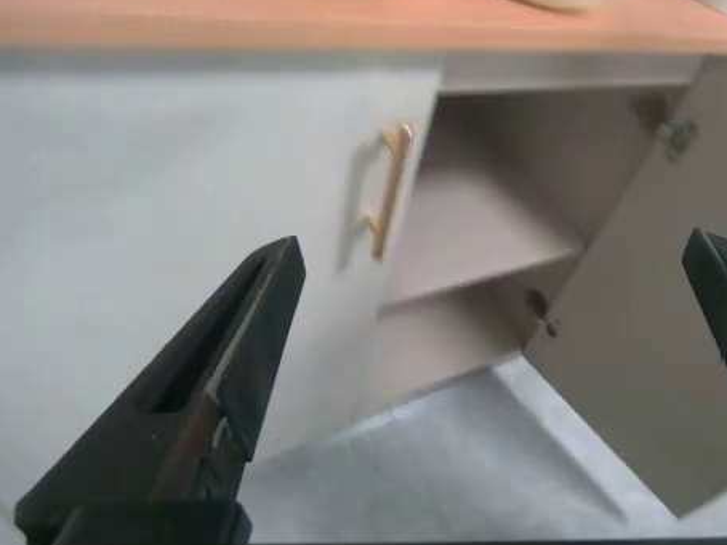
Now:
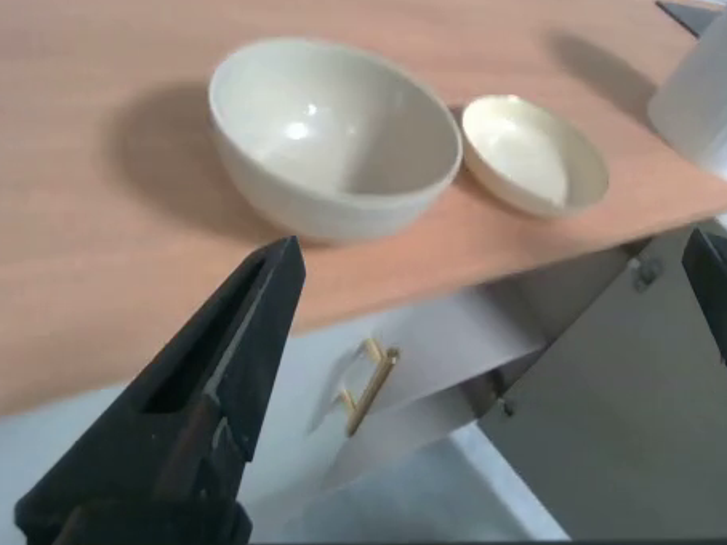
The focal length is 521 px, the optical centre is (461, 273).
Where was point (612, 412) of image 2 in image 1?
[654, 307]
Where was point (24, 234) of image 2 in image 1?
out of view
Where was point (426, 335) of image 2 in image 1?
[460, 233]
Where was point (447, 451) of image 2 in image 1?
[492, 386]
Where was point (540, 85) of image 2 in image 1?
out of view
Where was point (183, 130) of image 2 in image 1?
out of view
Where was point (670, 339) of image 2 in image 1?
[707, 208]
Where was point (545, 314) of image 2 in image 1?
[580, 218]
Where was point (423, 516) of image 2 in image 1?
[469, 446]
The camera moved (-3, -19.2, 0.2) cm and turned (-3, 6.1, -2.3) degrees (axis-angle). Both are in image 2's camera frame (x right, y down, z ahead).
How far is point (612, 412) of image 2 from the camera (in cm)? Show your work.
Match in image 1: (654, 307)
Lens distortion: small
Without the rotation = (654, 307) rotated by (3, -6.1, 2.3) degrees = (592, 285)
Disparity in y = 285 − 412 = -127 px
Pixels from centre = 285 − 273 = 12 px
Depth = (focal length × move down − pixels from centre × move ahead) ÷ disparity = (521 × (-19.2) − 12 × 0.2) ÷ (-127) = (-10003.2 − 2.4) ÷ (-127) = -10005.6 ÷ (-127) = 78.8 cm
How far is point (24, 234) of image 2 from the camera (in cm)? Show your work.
Match in image 1: out of view, so can't triangulate
Estimated depth ≈ 23.7 cm
